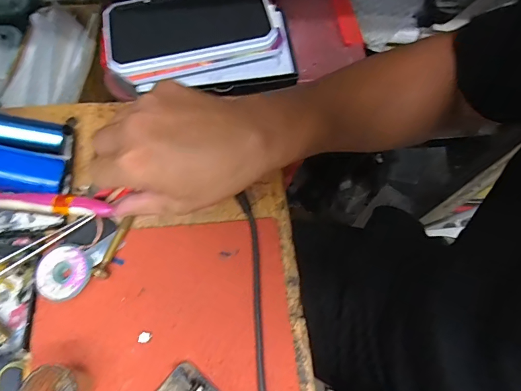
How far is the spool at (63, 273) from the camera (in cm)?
31.7
